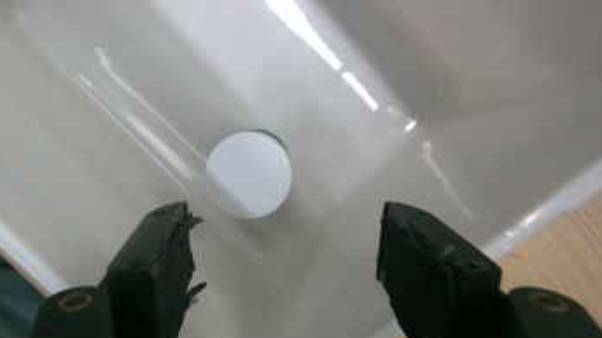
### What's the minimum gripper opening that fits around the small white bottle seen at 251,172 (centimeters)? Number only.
3.7

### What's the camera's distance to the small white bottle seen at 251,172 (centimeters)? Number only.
17.3

